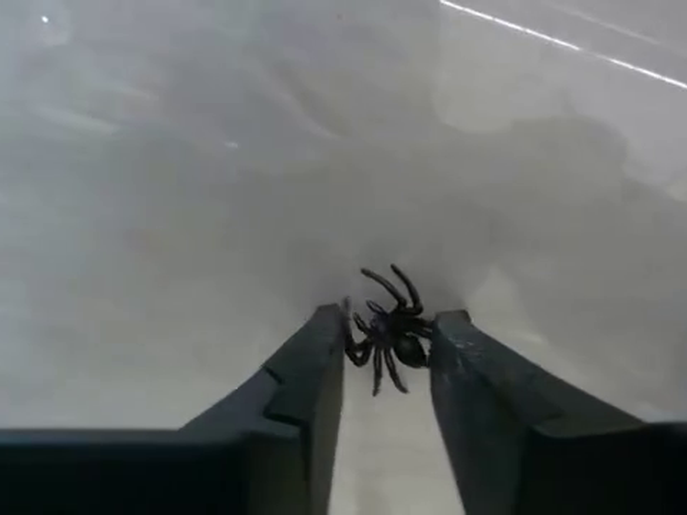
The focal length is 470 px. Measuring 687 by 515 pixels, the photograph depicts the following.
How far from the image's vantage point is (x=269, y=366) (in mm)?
76

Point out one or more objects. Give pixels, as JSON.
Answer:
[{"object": "black spider trinket", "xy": [387, 336]}]

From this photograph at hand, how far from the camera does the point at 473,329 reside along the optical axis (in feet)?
0.30

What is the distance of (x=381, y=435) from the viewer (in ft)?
0.34

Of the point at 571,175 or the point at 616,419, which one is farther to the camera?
the point at 571,175

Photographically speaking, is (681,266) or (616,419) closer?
(616,419)

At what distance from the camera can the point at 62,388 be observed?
0.294ft

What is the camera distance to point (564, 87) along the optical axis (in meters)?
0.09

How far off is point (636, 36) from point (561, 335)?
0.202ft

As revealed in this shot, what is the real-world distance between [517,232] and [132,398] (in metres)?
0.08

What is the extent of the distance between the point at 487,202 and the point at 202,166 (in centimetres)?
5.0

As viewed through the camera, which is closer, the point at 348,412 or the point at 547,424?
the point at 547,424

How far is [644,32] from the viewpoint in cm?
8.2

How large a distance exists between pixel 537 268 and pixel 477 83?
0.04 meters

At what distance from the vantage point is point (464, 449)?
8.4 cm

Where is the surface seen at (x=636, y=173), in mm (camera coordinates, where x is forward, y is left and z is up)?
(91, -58, 16)

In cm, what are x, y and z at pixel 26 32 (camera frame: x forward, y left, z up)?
(7.6, 5.2, 3.7)

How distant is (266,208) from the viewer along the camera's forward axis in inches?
3.17
